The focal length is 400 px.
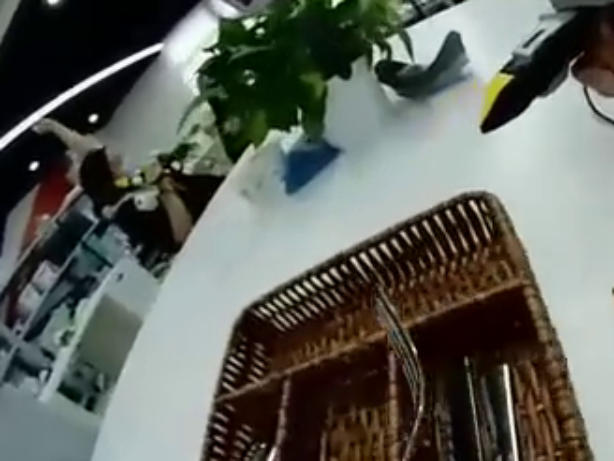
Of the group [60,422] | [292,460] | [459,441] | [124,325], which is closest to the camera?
[459,441]

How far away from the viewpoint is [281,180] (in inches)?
28.51

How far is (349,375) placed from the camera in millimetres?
239

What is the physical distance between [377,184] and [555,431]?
1.260 ft

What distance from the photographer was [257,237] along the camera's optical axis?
0.662 m

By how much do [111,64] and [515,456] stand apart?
5.407 meters

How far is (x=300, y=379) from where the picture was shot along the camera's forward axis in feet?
0.816

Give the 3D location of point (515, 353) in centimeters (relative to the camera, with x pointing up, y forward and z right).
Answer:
(-6.6, 19.2, 11.7)

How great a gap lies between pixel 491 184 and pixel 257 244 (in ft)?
1.288

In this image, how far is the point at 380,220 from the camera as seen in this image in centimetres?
42.1

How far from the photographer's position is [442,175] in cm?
40.6

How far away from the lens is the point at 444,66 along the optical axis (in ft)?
1.942

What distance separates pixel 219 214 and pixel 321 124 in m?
0.498

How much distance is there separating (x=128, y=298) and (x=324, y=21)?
2500 millimetres

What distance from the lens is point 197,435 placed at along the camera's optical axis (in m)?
0.380

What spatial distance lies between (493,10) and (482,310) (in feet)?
3.783

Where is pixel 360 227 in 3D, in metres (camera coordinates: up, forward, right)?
(0.003, 0.442, 0.059)

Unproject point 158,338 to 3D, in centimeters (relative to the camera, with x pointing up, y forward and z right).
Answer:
(-18.6, 70.4, -29.1)

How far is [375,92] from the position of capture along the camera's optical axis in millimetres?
628

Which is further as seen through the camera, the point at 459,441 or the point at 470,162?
the point at 470,162

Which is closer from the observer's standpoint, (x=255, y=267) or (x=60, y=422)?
(x=255, y=267)

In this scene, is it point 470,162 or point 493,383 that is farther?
point 470,162

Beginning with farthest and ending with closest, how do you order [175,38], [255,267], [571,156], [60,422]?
[175,38], [60,422], [255,267], [571,156]
